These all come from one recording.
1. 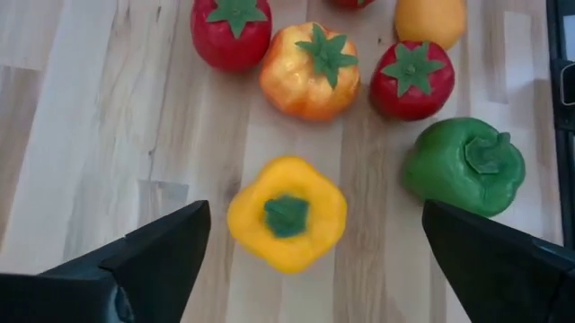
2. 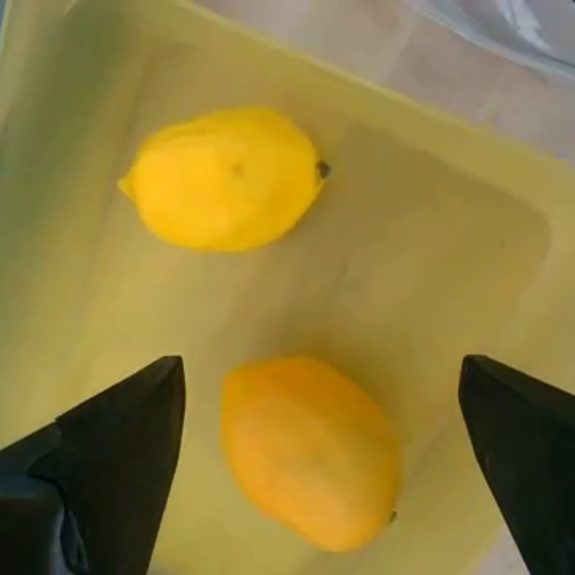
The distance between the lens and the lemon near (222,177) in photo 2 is 15.9 cm.
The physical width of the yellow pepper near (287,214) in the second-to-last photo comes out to 6.7 cm.
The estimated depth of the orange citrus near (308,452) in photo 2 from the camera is 17.1 cm.
